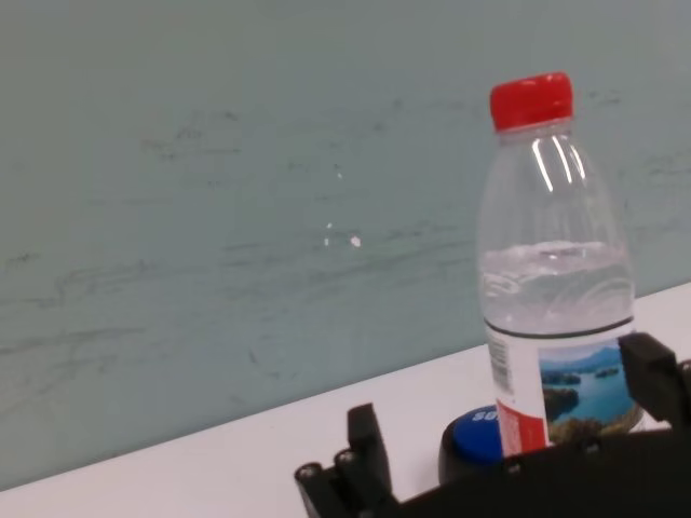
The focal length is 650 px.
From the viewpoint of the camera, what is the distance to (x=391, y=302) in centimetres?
56.8

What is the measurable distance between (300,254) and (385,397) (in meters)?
0.136

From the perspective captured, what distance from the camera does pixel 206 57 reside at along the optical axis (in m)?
0.475

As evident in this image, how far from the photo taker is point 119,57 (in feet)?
1.484

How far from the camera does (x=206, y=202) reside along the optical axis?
1.615 feet

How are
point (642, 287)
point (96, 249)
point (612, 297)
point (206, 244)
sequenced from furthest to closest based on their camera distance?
point (642, 287) → point (206, 244) → point (96, 249) → point (612, 297)

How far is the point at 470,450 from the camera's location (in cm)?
35.8

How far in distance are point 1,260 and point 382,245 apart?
0.287m

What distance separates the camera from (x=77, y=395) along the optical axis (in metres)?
0.478

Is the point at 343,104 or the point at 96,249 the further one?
the point at 343,104

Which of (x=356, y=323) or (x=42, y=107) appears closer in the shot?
(x=42, y=107)

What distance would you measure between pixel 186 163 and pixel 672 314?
46.5cm

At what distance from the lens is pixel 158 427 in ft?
1.659

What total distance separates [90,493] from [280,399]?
158 millimetres

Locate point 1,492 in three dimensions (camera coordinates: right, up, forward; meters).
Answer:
(-0.249, -0.157, 0.463)

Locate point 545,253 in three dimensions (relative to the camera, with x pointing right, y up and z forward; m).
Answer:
(0.077, 0.007, 0.260)

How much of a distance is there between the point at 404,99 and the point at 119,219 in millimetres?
247

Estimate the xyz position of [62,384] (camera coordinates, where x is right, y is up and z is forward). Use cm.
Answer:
(-21.0, -8.2, 47.3)

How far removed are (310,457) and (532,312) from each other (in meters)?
0.243

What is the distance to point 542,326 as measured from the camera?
0.854ft

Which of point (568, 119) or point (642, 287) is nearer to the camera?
point (568, 119)

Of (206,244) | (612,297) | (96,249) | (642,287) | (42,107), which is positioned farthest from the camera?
(642,287)

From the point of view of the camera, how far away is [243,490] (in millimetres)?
419
